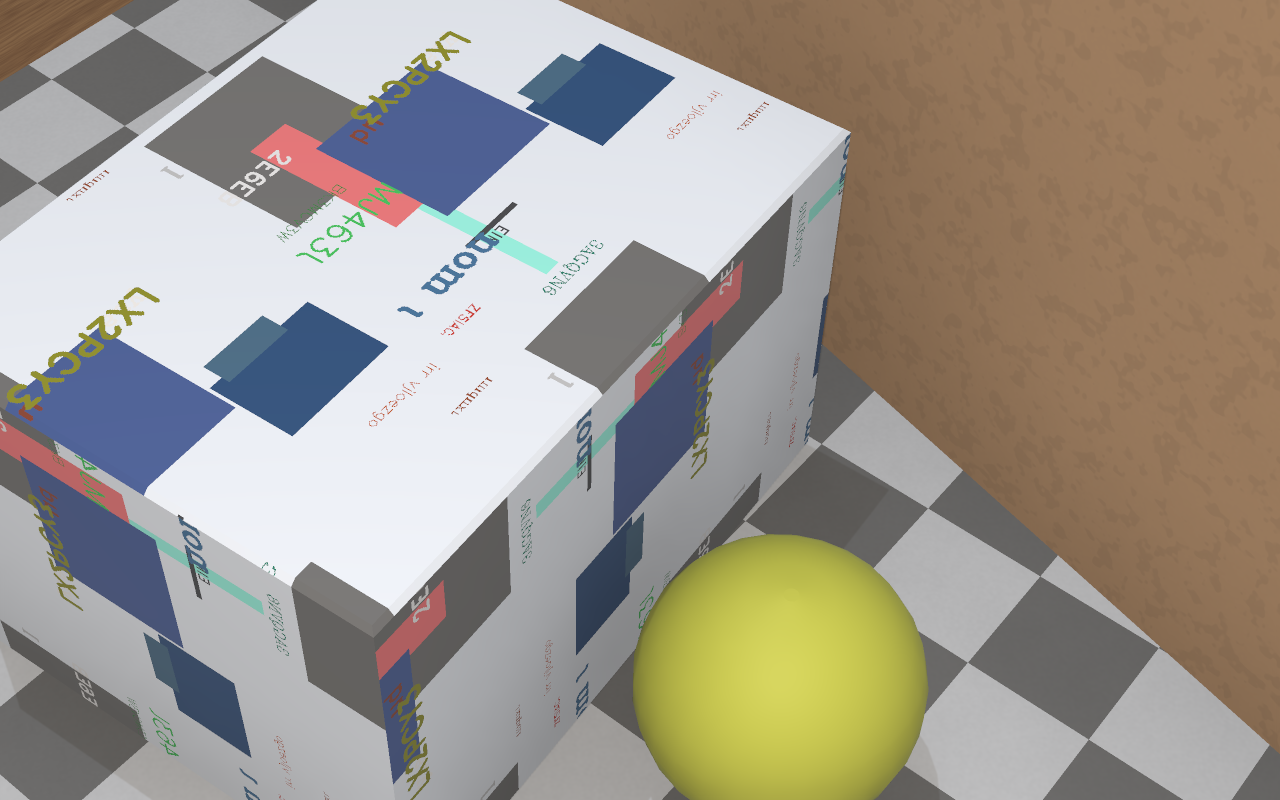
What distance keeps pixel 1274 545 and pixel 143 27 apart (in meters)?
0.239

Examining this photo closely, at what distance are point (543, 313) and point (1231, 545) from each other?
0.334ft

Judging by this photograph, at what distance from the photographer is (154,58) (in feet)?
1.250

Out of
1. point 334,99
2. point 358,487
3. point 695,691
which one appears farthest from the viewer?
point 334,99

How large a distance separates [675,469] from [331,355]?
5.5 centimetres

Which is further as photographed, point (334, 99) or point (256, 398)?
point (334, 99)

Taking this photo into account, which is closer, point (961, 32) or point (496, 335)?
point (496, 335)

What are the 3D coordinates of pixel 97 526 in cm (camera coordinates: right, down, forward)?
(-6.6, 1.5, 24.0)

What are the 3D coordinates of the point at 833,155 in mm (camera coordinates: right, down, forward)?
(26, -33, 269)

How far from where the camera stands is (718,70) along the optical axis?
0.323m

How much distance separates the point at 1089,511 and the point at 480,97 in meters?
0.109

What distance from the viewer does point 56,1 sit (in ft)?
5.920

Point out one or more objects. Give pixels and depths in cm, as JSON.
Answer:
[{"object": "ball", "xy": [779, 675], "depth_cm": 24.7}]

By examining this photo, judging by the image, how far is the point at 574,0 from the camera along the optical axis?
0.351 meters

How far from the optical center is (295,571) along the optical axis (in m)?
0.218

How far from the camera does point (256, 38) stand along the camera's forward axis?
15.19 inches

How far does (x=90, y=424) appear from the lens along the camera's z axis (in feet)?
0.759

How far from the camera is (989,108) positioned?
271 mm
